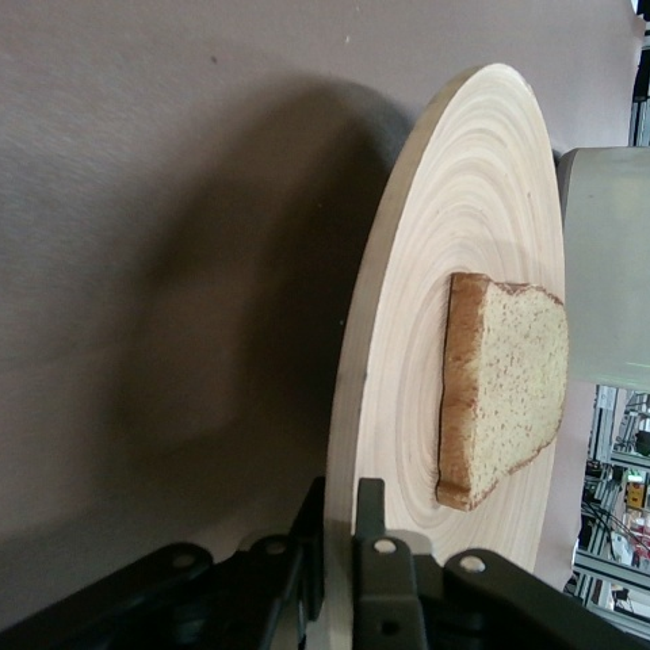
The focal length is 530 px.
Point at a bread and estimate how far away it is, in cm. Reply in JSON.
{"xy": [507, 339], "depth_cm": 26.2}
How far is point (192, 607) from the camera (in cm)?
10.5
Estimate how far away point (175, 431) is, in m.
0.160
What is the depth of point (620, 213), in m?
0.502
